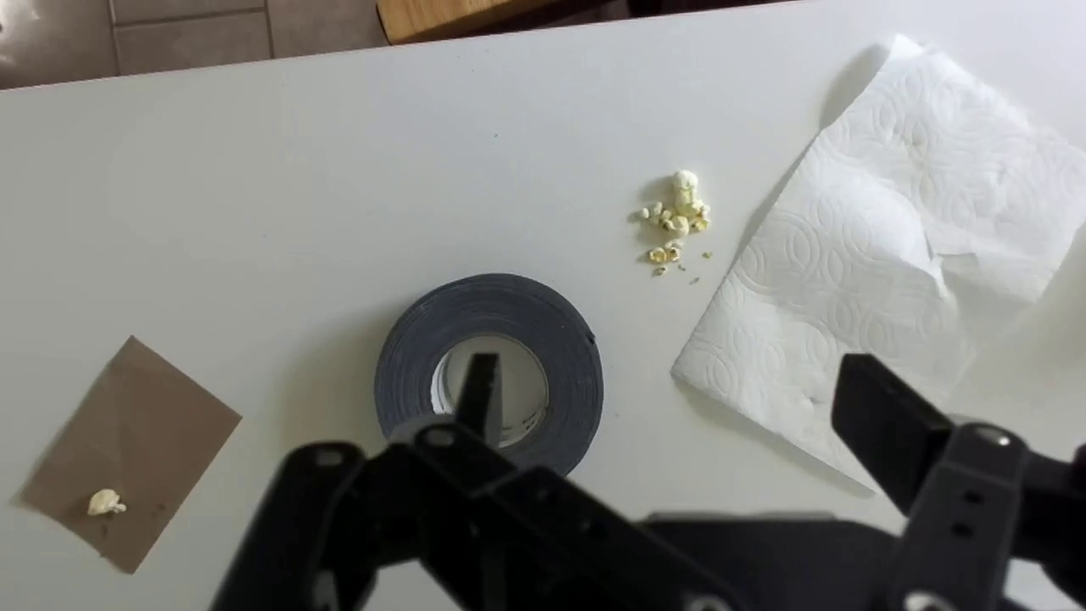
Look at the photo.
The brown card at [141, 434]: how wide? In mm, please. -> 109 millimetres
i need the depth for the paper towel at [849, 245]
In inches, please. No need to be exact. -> 17 inches
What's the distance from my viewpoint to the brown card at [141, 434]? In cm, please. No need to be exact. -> 48 centimetres
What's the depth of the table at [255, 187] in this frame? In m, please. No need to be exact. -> 0.46 metres
